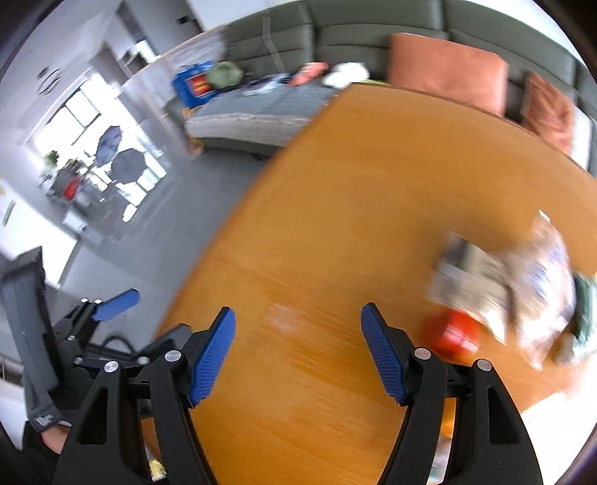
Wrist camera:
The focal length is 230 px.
Along the viewing axis, the spot at (x=420, y=84) lies beyond the wooden table at pixel (x=335, y=223) by 44.4 centimeters.
The vector from the spot at (x=453, y=121) to the wooden table at pixel (x=335, y=223) has a length of 29.2 centimeters.
The estimated depth of the spot at (x=197, y=303) from the camera is 25.0 centimeters.
Depth-wise, the spot at (x=453, y=121) exceeds the spot at (x=423, y=263) by 7.3 centimeters.
